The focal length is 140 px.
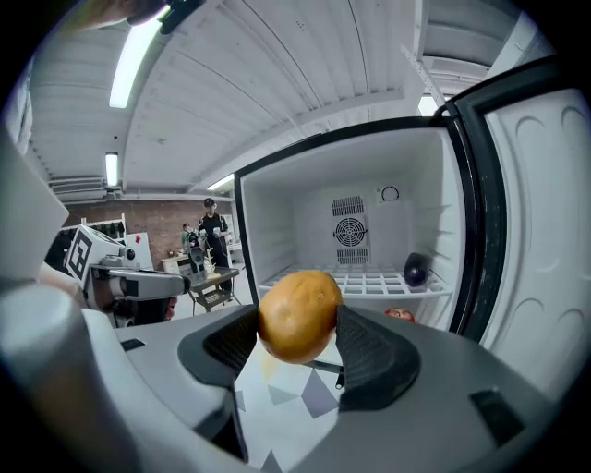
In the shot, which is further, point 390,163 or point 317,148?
point 390,163

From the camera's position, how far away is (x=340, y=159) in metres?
0.225

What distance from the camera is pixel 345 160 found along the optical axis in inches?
9.00

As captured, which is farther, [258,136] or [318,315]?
[258,136]

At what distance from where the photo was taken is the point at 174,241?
3418mm

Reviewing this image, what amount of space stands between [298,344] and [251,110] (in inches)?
99.88

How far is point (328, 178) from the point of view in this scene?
321 mm

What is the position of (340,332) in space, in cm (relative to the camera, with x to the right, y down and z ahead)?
(3.0, 6.5, 8.2)

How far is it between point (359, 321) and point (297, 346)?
4.4 cm

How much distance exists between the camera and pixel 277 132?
2066 millimetres

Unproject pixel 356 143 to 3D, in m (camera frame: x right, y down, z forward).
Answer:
(0.090, -0.138, 0.175)

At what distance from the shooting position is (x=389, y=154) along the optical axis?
201 millimetres

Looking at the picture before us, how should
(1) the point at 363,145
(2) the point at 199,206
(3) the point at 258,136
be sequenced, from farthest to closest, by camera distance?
(2) the point at 199,206 → (3) the point at 258,136 → (1) the point at 363,145

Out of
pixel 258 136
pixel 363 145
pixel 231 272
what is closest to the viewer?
pixel 363 145

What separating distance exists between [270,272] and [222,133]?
277.1 cm

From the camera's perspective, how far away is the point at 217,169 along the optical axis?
282.5cm

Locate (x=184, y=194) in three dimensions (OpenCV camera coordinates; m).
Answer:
(-3.402, -1.284, 3.491)

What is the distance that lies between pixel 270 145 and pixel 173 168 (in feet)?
7.858

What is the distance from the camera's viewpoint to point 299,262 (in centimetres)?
45.2

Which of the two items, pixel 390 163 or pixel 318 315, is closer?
pixel 318 315

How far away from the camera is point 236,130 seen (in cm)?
197.5

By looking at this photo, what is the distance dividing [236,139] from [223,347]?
121.87 inches

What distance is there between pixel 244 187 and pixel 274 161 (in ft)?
0.296
